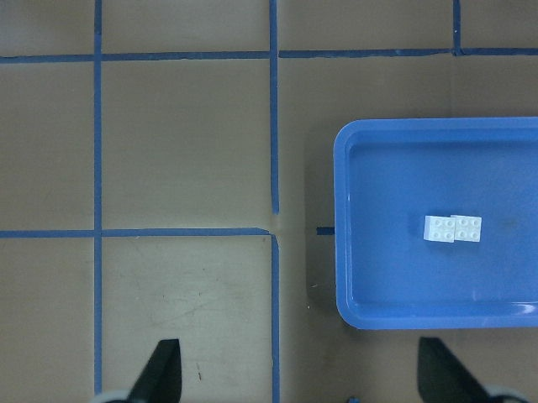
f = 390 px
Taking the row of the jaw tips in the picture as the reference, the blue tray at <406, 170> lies above it.
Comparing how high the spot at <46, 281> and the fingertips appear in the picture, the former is higher.
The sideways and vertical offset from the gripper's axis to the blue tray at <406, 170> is 16.6 cm right and 6.0 cm up.
